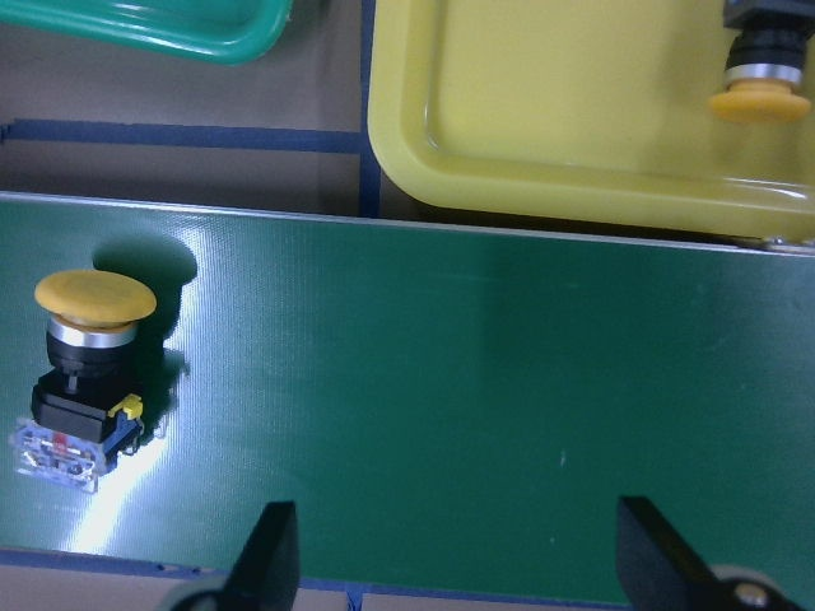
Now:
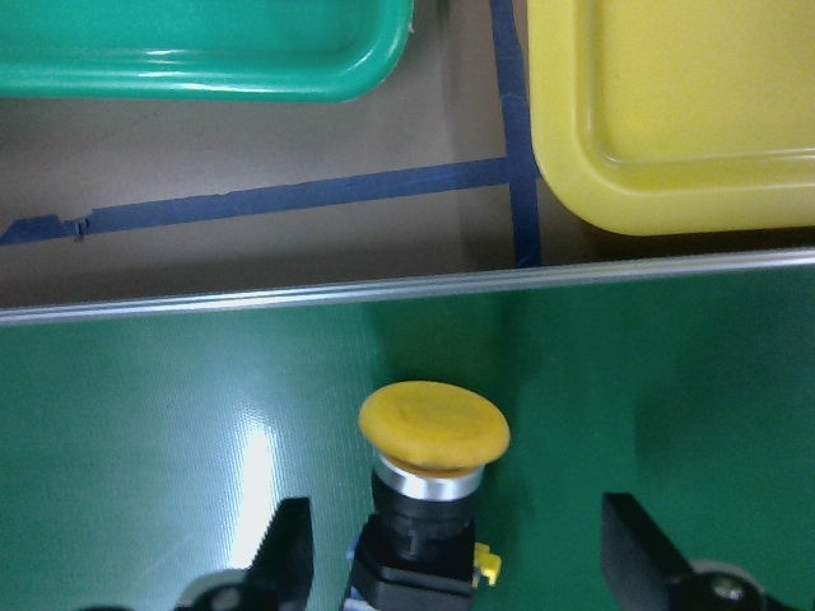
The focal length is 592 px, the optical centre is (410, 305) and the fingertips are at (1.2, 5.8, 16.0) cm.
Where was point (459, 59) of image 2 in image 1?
[332, 48]
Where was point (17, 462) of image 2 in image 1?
out of view
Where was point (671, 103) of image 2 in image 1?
[488, 111]
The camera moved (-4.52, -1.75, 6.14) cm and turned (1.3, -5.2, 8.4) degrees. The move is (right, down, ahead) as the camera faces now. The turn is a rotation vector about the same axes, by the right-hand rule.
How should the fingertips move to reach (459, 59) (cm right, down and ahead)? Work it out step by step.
Same point in image 1: (332, 48)
Lens distortion: small
With the camera's turn undone = (332, 48) rotated by (-1.3, 5.2, -8.4) degrees = (352, 76)
Disparity in x = 352 - 459 = -107 px
Pixels from centre = 352 - 410 = -58 px
Depth = (focal length * move right - pixels from centre * move ahead) / disparity = (592 * (-4.52) - (-58) * 6.14) / (-107) = (-2675.84 - (-356.12)) / (-107) = -2319.72 / (-107) = 21.7 cm
Right of the camera = (x - centre x) * depth / focal length = (459 - 410) * 21.7 / 592 = 1.8 cm
Down from the camera = (y - centre y) * depth / focal length = (59 - 305) * 21.7 / 592 = -9.0 cm
Offset = (right, down, depth) - fingertips = (1.8, -9.0, 21.7) - (1.2, 5.8, 16.0) = (0.6, -14.8, 5.7) cm
Between the fingers? no
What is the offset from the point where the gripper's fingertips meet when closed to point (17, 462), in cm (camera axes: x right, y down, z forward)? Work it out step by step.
Same point in image 1: out of view, so can't triangulate
Estimated depth: about 18.8 cm
Right of the camera = (x - centre x) * depth / focal length = (17 - 410) * 18.8 / 592 = -12.5 cm
Down from the camera = (y - centre y) * depth / focal length = (462 - 305) * 18.8 / 592 = 5.0 cm
Offset = (right, down, depth) - fingertips = (-12.5, 5.0, 18.8) - (1.2, 5.8, 16.0) = (-13.7, -0.8, 2.8) cm
Between the fingers? no
